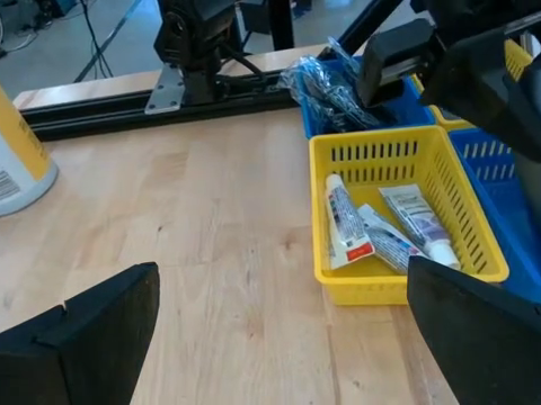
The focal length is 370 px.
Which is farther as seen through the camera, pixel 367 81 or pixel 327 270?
pixel 327 270

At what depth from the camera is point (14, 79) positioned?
9.350 ft

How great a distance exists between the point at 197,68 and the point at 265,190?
0.194 meters

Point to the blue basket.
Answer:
[538,264]

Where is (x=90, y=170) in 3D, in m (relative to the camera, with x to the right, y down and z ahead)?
(-0.225, -0.040, 0.442)

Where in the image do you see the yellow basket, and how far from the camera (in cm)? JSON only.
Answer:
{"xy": [380, 152], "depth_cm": 33.2}

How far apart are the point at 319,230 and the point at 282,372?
4.00 inches

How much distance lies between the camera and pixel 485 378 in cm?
7.7

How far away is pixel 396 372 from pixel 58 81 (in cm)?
315.6

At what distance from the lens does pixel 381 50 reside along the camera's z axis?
20.6 cm

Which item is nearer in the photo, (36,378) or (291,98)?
(36,378)

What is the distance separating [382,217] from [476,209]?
0.246 feet

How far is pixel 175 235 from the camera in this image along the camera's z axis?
1.144ft

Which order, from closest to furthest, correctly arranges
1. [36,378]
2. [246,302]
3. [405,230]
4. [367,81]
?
[36,378], [367,81], [246,302], [405,230]

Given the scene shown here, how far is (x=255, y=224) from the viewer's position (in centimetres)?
34.6

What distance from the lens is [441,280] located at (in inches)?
3.58

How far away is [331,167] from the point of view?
34.0cm

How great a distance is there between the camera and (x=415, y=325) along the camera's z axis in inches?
10.25

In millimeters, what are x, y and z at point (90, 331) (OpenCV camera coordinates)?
(-34, 24, 66)
